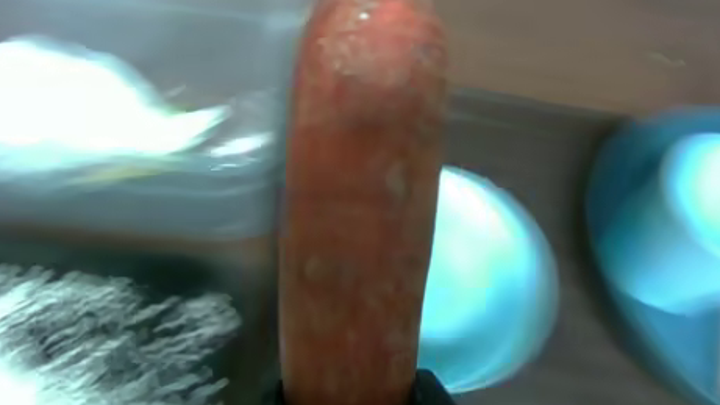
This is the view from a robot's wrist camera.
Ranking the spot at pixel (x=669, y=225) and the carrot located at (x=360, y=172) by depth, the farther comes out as the spot at pixel (x=669, y=225).
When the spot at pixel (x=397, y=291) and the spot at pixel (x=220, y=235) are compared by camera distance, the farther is the spot at pixel (x=220, y=235).
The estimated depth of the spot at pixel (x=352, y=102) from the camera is 0.073m.
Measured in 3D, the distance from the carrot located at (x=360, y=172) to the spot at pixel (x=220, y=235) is 0.237m.
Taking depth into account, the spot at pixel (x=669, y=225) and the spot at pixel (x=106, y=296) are 0.300m apart.
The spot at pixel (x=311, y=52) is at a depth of 0.077m.
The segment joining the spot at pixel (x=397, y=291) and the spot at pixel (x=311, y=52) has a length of 0.039m.
